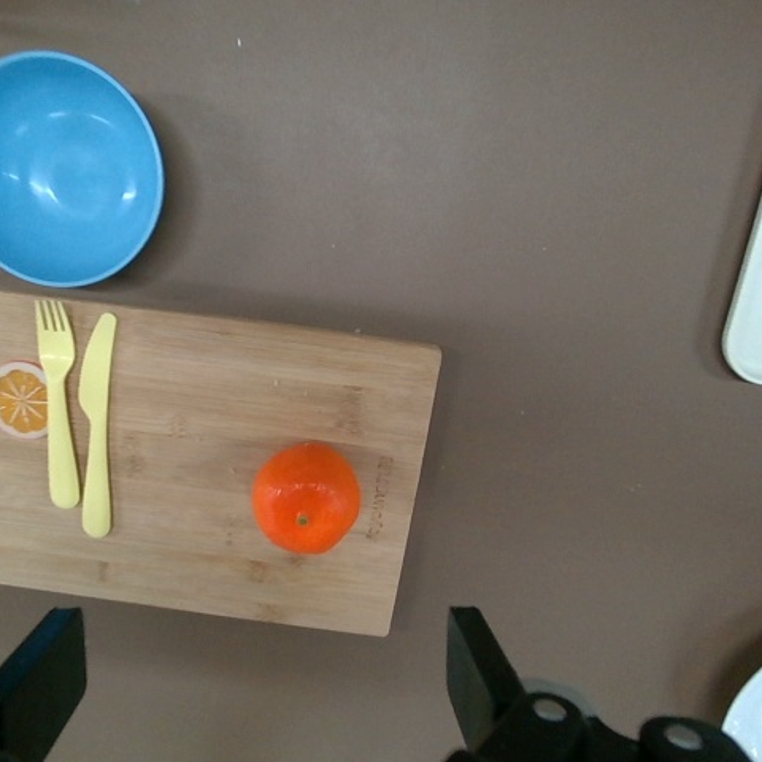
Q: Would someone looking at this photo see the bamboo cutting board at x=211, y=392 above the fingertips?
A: Yes
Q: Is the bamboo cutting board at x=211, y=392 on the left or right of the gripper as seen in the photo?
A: Left
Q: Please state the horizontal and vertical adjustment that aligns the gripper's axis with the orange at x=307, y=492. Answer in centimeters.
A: 1.0 cm right, 2.8 cm down
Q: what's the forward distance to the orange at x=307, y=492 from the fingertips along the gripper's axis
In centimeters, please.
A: 24.0 cm
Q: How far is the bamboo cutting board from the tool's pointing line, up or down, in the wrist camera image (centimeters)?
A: 3.3 cm up
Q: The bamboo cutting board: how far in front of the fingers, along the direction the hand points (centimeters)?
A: 28.8 cm
